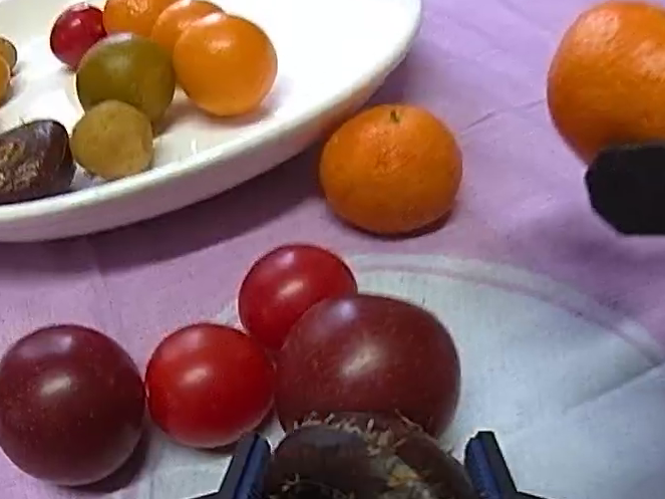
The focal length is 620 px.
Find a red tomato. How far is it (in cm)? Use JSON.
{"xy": [210, 379], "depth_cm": 13.3}
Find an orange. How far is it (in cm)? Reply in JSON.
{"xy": [633, 70], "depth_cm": 10.4}
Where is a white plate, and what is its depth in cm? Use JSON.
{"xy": [337, 6], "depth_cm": 28.0}
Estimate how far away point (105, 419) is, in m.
0.12
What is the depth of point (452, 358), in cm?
13.1
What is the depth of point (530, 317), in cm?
17.1
